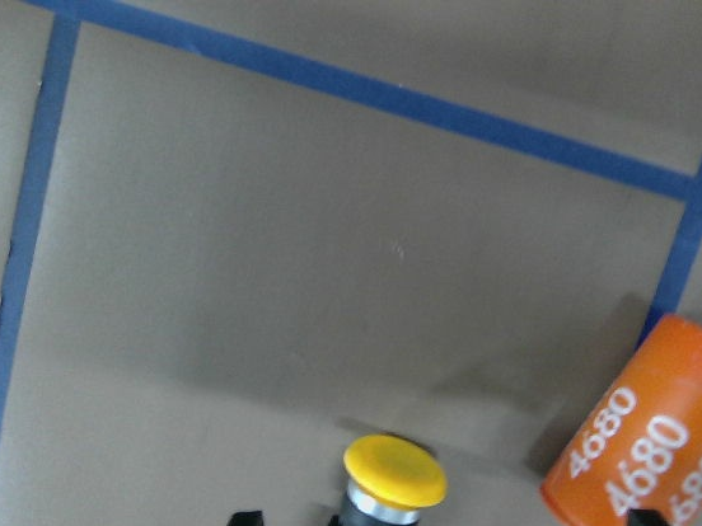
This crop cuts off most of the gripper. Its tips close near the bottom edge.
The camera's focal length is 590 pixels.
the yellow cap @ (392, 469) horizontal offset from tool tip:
left: 16 mm
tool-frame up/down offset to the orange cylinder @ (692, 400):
up: 26 mm
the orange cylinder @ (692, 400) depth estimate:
184 mm
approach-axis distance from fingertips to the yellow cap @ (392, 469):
44 mm
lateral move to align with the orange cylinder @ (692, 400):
right: 78 mm
